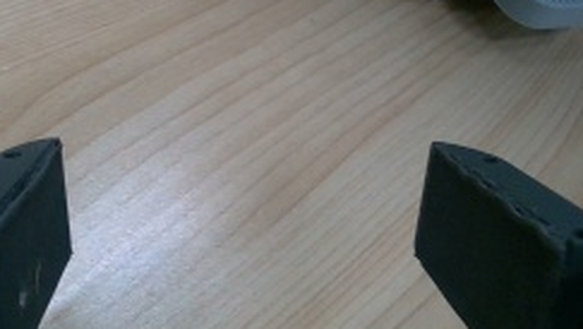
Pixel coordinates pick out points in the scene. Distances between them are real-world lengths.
Q1. How far off is pixel [485, 150] from pixel [10, 8]?
A1. Roughly 6.8 in

Q2. How far off is pixel [73, 154] from pixel [493, 234]?
A2. Roughly 4.3 in

Q3. How far off is pixel [351, 313] from pixel [399, 190]?
A3. Roughly 1.9 in

Q4. Looking at this photo, what's the depth of pixel [10, 8]?
A4. Roughly 6.4 in

Q5. Could you figure out which of pixel [351, 313] and pixel [399, 190] is farther away?
A5. Pixel [399, 190]

Q6. Where along the depth axis is pixel [485, 150], counting from the camera?
A6. Roughly 7.9 in

Q7. which is nearer, pixel [164, 20] or pixel [493, 234]
A7. Pixel [493, 234]

